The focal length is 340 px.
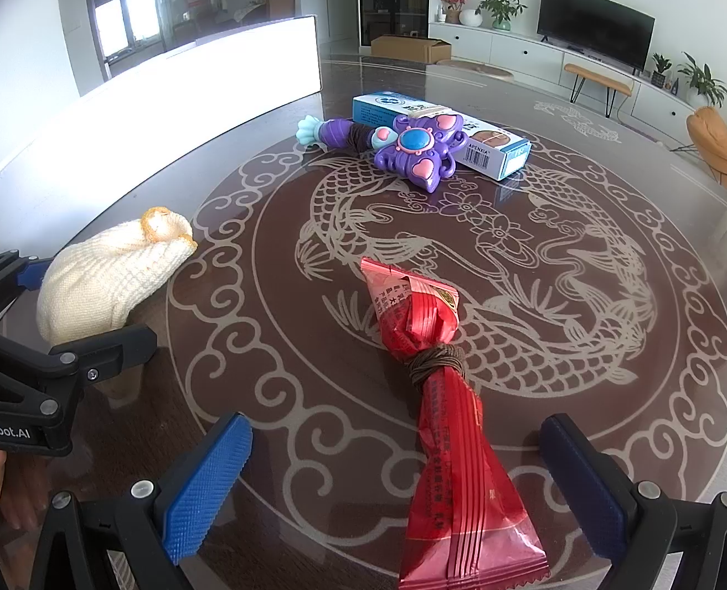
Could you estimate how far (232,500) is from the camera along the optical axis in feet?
0.324

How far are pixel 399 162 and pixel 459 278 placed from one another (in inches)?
3.60

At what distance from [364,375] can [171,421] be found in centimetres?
8.4

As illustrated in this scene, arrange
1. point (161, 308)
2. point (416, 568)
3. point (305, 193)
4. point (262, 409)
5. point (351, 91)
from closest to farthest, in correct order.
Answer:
1. point (416, 568)
2. point (262, 409)
3. point (161, 308)
4. point (305, 193)
5. point (351, 91)

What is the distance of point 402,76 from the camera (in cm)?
40.4

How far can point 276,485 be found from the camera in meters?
0.103

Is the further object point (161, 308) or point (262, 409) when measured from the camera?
point (161, 308)

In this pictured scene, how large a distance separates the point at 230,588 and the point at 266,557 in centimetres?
2.1

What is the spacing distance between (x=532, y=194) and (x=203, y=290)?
207 millimetres

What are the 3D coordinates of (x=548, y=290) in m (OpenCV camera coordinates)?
(0.089, -0.004, 0.148)

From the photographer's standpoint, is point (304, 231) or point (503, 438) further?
point (304, 231)

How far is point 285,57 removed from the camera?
0.995ft

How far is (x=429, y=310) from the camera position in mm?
111

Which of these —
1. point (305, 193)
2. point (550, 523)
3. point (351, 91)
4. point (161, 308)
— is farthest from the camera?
point (351, 91)

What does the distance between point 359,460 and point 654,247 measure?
224 mm

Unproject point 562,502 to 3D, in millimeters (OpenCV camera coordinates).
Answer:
(68, 72, 88)

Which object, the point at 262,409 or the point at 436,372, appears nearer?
the point at 436,372

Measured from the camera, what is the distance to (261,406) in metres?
0.122

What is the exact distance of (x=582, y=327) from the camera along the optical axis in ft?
0.436

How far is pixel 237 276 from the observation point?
0.167 meters

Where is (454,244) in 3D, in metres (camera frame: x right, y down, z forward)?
(0.047, -0.027, 0.171)

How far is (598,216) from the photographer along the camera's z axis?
0.186 metres

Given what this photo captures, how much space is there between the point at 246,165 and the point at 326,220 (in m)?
0.113
